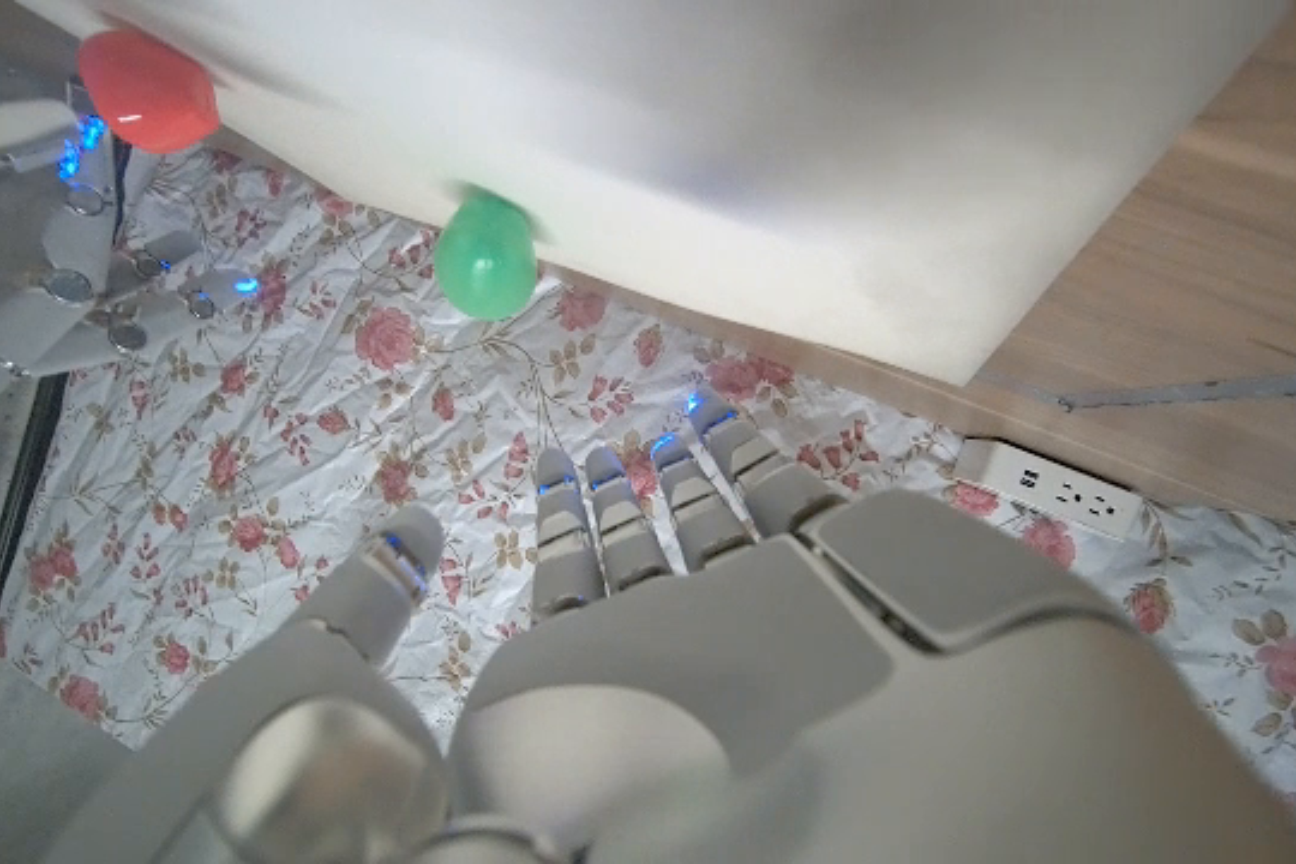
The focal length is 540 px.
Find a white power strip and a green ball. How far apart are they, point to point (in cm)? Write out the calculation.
White power strip: pixel (1038, 488), depth ~ 51.6 cm
Green ball: pixel (486, 248), depth ~ 34.1 cm
Gap across the image ~ 50.8 cm
Depth gap = 51.6 - 34.1 = 17.5 cm
Straight-line distance = sqrt(gap across the image**2 + depth gap**2) = sqrt(50.8**2 + 17.5**2) = 53.7 cm
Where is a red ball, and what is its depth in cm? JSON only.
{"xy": [145, 85], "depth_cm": 30.7}
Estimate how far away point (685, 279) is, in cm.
34.6
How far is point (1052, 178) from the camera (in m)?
0.130
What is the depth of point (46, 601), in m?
0.844
